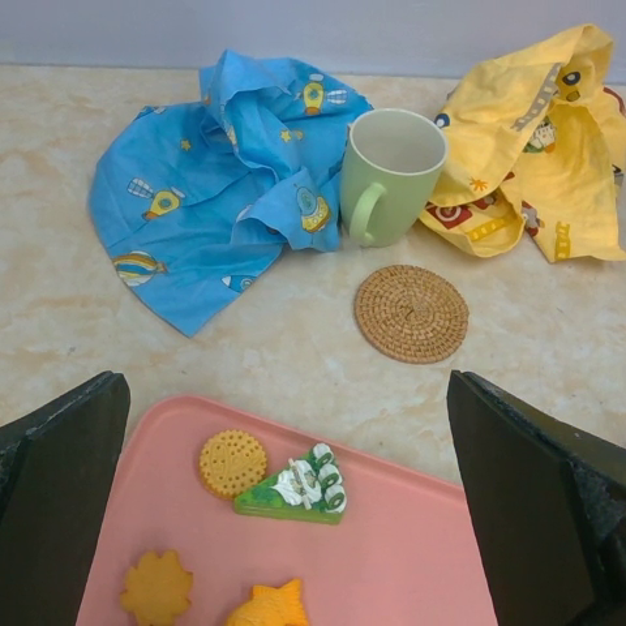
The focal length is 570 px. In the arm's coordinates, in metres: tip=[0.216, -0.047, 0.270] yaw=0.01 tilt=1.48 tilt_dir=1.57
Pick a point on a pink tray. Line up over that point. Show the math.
Pink tray: pixel (389, 570)
Where the gripper would land: (254, 574)
Offset right in the picture ≈ 0.088 m
Offset up in the picture ≈ 0.004 m
Picture right, in the arm's axes = (cos(yaw), sin(yaw)) = (cos(0.01), sin(0.01)) = (1.000, 0.010)
Picture up, in the arm's axes = (-sin(yaw), cos(yaw)) = (-0.010, 1.000)
Move = offset right × picture right + offset up × picture up = 0.088 × (1.000, 0.010) + 0.004 × (-0.010, 1.000) = (0.088, 0.005) m
New position = tip + move = (0.216, -0.047) + (0.088, 0.005) = (0.304, -0.042) m
Distance to move = √(0.088² + 0.005²) = 0.088 m
Lined up to begin with (within 0.02 m)? 0.088 ≥ 0.02, so no
